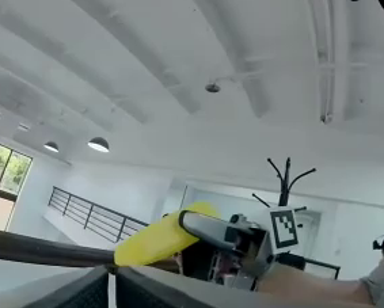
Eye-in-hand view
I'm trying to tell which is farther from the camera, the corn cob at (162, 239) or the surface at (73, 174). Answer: Of the corn cob at (162, 239) and the surface at (73, 174), the one farther from the camera is the surface at (73, 174).
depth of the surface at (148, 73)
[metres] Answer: The distance from the camera to the surface at (148, 73) is 3.927 m.
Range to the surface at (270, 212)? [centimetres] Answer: Relative to the camera, the surface at (270, 212) sits at a depth of 31.0 cm.
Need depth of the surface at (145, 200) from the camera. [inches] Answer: The camera is separated from the surface at (145, 200) by 193.7 in.
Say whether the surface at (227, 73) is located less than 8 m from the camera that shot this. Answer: yes
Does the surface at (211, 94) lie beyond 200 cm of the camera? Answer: yes
